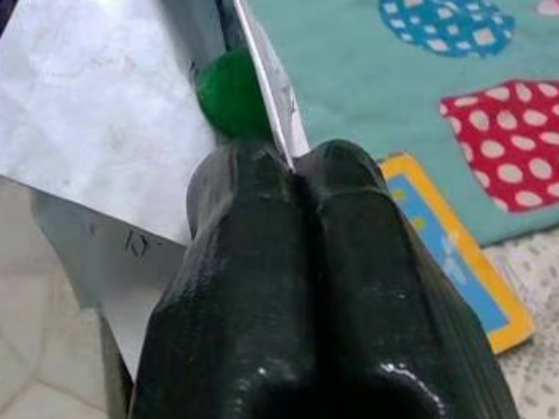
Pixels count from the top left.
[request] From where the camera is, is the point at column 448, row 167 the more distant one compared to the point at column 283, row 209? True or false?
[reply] True
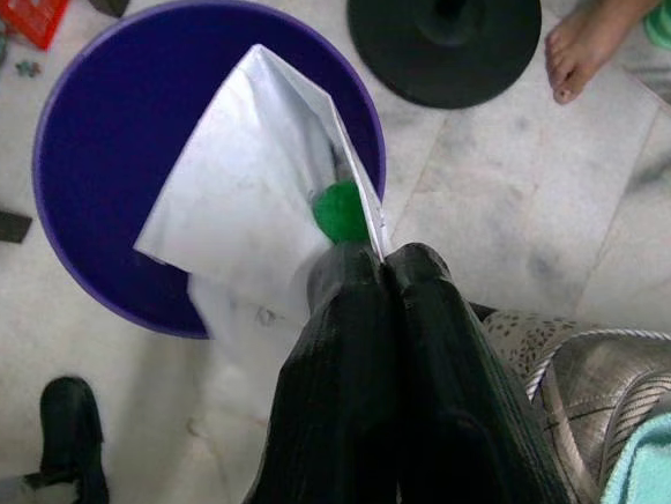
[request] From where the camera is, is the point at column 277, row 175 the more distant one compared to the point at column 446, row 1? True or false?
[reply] False
